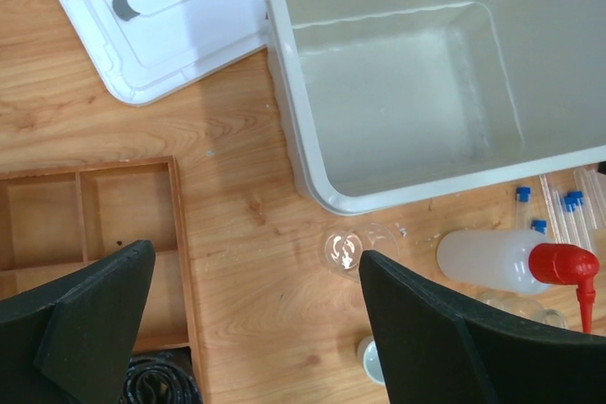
The red nozzle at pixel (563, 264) is fixed in place. Closer to the camera or farther from it: which way does the test tube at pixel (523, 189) have to go to reach it? closer
The red nozzle moves left: farther from gripper? Yes or no? No
As seen in the frame, should the test tube be carried up or down to reach the squeeze bottle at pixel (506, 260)? down
Which lateral side of the test tube, as seen in the photo, are the fingertips on? left
gripper close to the squeeze bottle: should it move right or left to line up? right
